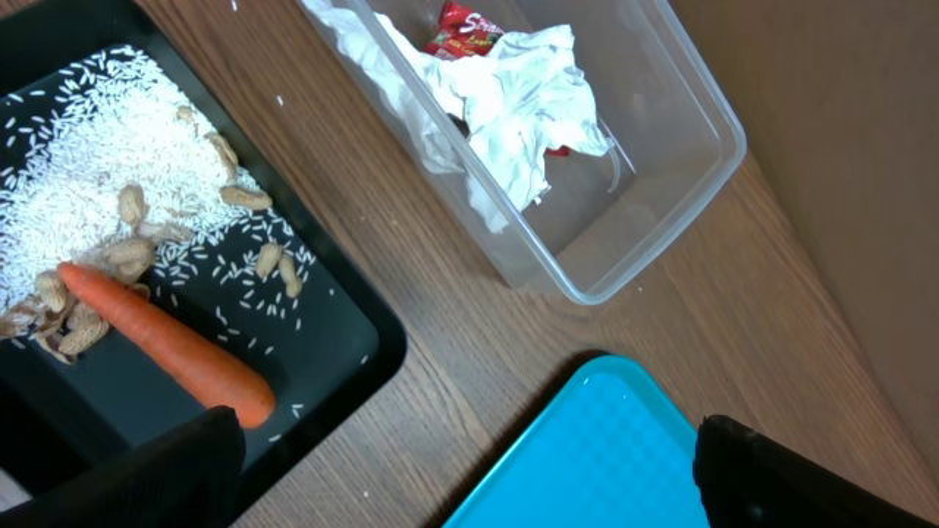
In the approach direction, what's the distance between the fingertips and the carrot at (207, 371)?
The carrot at (207, 371) is 13.9 cm ahead.
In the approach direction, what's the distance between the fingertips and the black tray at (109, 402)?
The black tray at (109, 402) is 13.5 cm ahead.
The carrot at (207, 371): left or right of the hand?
My answer: left.
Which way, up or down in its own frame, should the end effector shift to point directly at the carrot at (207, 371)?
Move down.
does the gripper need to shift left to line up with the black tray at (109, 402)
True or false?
true
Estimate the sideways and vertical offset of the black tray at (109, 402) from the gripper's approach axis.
It's 20.5 cm left and 11.5 cm down.
